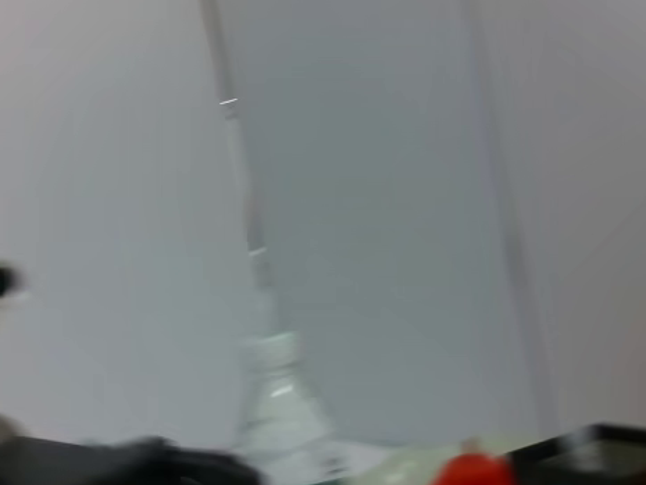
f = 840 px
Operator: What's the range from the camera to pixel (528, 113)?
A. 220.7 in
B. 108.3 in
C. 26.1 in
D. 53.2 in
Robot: C
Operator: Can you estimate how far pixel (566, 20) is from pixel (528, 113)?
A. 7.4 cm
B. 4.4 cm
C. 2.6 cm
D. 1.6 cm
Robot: A
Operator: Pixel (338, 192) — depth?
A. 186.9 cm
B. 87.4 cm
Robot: B
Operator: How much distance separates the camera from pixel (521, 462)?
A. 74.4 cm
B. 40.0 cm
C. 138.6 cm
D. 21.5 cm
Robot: B
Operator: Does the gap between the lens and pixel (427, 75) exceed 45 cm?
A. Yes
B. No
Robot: A
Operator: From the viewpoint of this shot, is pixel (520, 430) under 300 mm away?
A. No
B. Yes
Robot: A
